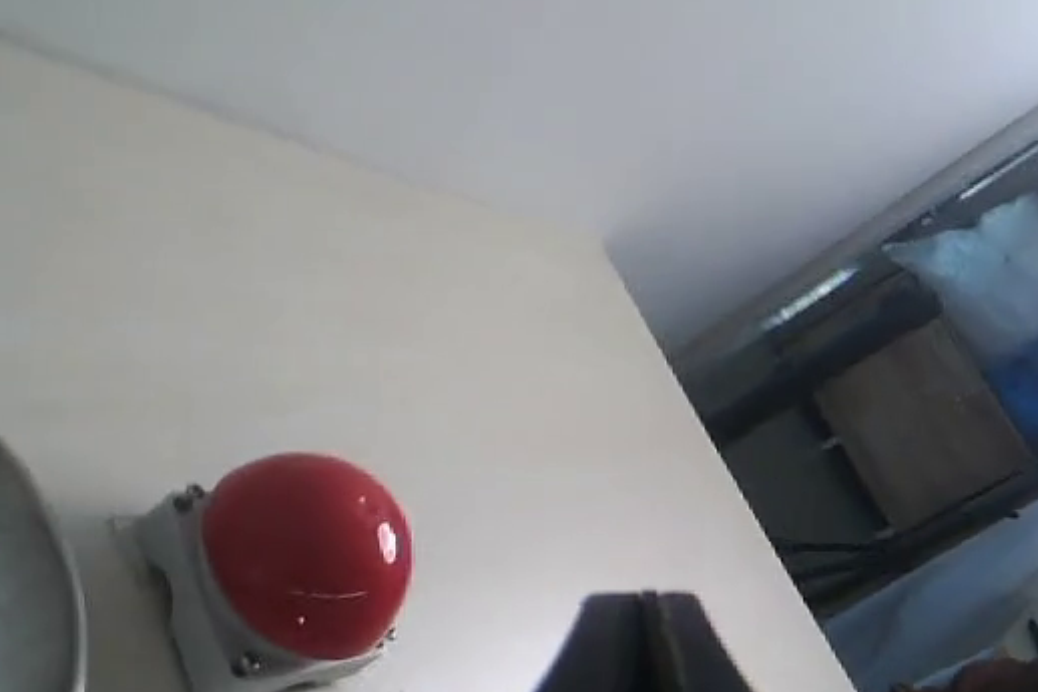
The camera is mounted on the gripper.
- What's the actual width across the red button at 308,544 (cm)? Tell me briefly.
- The width of the red button at 308,544 is 7.8 centimetres.
